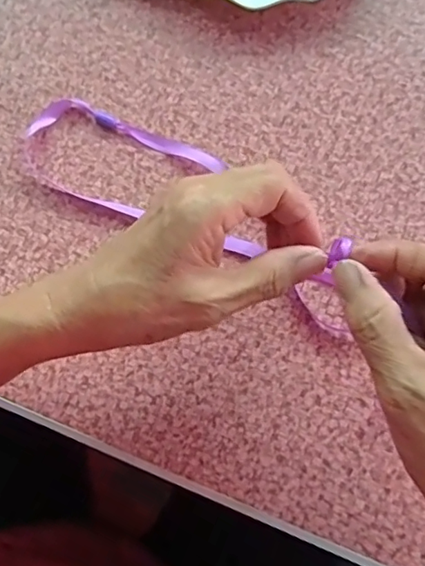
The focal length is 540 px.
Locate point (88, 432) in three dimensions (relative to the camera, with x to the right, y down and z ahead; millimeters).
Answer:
(-78, 93, 346)

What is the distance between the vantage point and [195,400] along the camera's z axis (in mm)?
351

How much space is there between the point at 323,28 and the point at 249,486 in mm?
325

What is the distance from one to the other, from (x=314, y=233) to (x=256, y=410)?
0.135 m

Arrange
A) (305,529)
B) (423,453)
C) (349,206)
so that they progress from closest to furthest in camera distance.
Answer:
1. (423,453)
2. (305,529)
3. (349,206)

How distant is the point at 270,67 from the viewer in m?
0.391

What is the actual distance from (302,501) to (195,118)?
262 mm

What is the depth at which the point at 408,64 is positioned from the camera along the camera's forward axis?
1.289ft

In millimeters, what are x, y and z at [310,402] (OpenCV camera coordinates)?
(61, 74, 353)

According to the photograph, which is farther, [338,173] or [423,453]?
[338,173]

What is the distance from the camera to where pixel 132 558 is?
0.451 meters

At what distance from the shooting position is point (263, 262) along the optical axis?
261mm

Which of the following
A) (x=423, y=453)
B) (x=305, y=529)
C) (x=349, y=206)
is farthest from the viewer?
(x=349, y=206)

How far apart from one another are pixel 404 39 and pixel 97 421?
1.143 ft

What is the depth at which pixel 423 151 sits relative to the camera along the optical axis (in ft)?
1.258

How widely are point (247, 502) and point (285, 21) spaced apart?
33.6 centimetres

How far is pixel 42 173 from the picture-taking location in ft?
1.230

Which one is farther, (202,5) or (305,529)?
(202,5)

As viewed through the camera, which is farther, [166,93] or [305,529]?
[166,93]

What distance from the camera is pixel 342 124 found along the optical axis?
385mm

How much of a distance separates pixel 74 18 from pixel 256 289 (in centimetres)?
27.8

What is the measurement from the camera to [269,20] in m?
0.397

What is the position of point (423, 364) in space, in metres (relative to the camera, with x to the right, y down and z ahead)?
(0.090, 0.034, 0.241)
